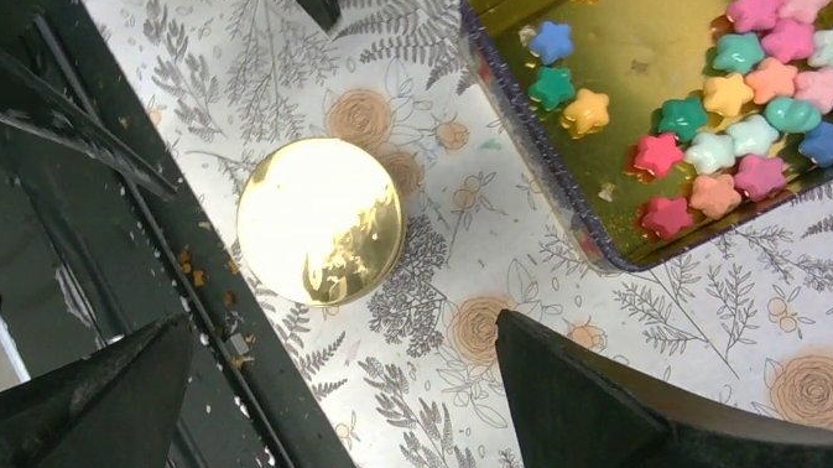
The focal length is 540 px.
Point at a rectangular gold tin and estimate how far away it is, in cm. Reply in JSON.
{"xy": [640, 35], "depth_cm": 30.1}
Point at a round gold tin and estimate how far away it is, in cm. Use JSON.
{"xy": [319, 206], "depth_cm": 26.1}
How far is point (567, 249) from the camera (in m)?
0.304
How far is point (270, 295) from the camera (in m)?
0.332
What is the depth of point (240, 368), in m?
0.346
